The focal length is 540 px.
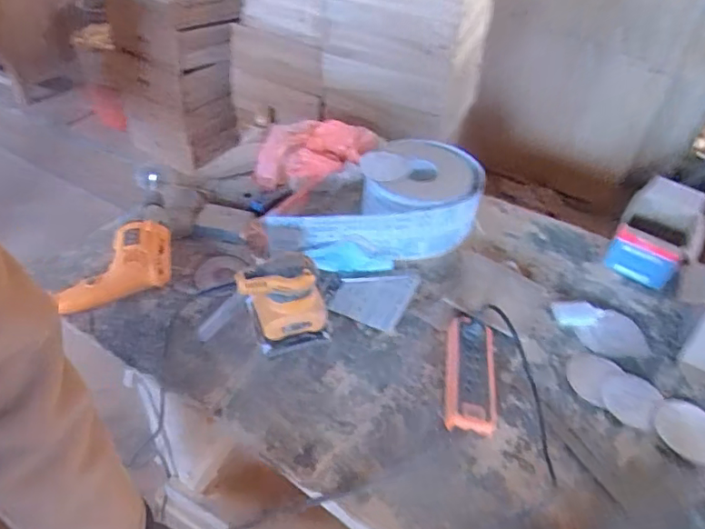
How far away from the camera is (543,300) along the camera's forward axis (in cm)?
92.7

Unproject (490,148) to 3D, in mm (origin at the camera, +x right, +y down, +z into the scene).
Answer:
(555, -467, 2169)

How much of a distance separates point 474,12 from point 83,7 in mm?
1753

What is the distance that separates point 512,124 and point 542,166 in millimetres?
222

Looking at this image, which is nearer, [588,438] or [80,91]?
[588,438]

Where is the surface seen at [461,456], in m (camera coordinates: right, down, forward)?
(0.145, 0.254, 0.711)

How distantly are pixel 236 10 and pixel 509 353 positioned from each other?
149.8cm

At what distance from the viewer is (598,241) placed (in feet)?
3.498

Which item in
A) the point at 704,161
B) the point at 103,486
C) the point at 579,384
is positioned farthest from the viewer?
the point at 704,161

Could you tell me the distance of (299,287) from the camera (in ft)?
2.530

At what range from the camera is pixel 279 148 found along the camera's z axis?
3.675 feet

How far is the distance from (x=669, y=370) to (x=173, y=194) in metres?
0.930

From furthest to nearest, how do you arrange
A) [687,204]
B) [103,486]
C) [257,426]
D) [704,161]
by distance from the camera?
[704,161]
[687,204]
[257,426]
[103,486]

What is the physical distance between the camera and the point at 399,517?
640 millimetres

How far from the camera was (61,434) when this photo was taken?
0.349 meters

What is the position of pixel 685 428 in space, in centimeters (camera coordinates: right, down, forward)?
(47.1, 23.2, 76.2)

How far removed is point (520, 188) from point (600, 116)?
39.8 cm

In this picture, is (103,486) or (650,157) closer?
(103,486)

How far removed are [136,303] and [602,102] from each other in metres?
1.893

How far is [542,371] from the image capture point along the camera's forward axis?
2.741 ft

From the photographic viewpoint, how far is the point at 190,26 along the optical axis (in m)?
1.770

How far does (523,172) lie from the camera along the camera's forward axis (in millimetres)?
2202

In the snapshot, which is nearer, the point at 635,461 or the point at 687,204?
the point at 635,461
